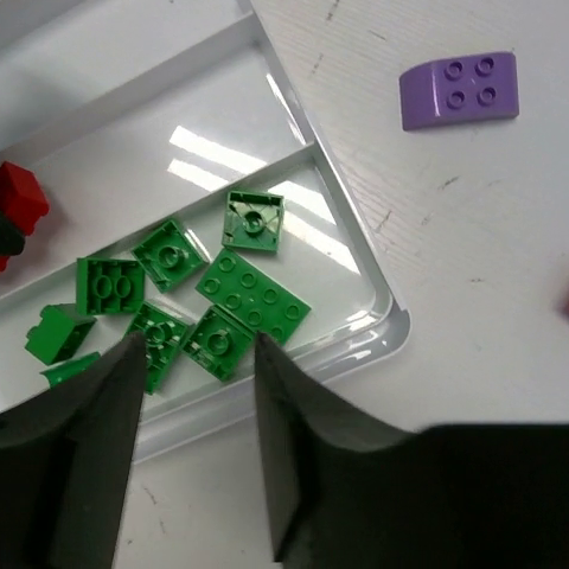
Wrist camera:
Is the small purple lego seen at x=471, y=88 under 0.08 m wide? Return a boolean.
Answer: true
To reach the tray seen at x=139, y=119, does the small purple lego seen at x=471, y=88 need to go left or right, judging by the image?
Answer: left
